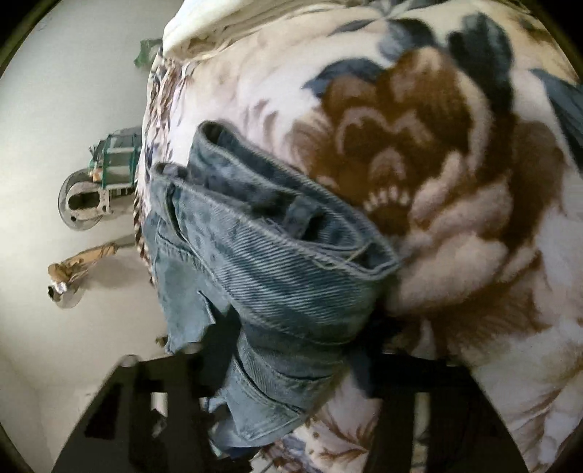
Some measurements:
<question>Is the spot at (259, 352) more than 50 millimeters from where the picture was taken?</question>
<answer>Yes</answer>
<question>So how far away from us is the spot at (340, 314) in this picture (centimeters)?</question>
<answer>It's about 7.3 centimeters away.</answer>
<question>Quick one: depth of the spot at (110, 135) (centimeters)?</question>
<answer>It's roughly 104.8 centimeters from the lens.</answer>
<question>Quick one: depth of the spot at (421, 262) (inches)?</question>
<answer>Close to 2.8 inches.</answer>
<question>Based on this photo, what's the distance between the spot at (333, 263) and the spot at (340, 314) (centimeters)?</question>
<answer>roughly 2.0 centimeters</answer>
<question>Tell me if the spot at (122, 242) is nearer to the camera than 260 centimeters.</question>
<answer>Yes</answer>
